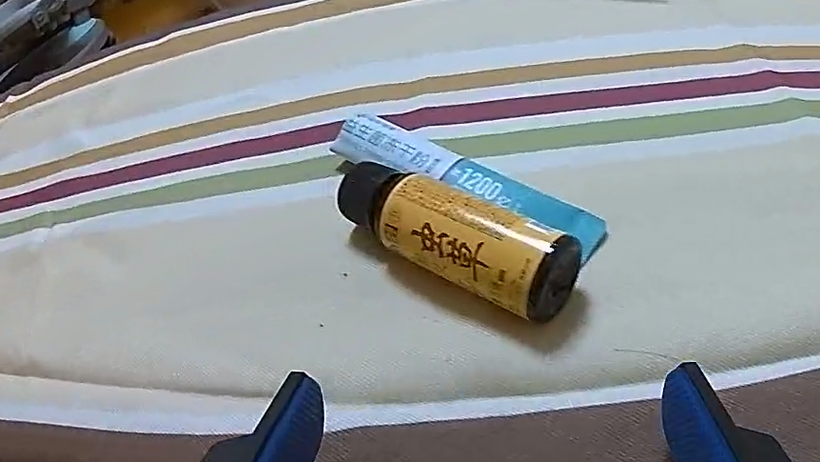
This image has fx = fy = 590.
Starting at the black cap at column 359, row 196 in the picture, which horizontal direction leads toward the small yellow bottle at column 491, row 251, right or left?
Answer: right
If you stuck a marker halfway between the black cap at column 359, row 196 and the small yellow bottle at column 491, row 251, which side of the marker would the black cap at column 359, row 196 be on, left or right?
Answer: left
